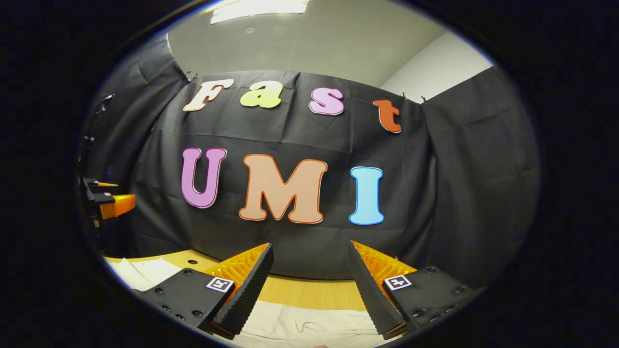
Query: Please tell me the depth of point (x=197, y=160) as seen from the camera. Reply in plain English.
Result: Depth: 0.585 meters.
Query: Please tell me the depth of point (x=270, y=183) as seen from the camera. Reply in plain English.
Result: Depth: 0.633 meters.
Query: Please tell me the depth of point (x=234, y=85) as seen from the camera. Reply in plain English.
Result: Depth: 0.683 meters.
Query: Please tell me the depth of point (x=402, y=223) as seen from the camera. Reply in plain English.
Result: Depth: 0.648 meters.
Query: Please tell me the depth of point (x=344, y=239) as seen from the camera. Reply in plain English.
Result: Depth: 0.617 meters.
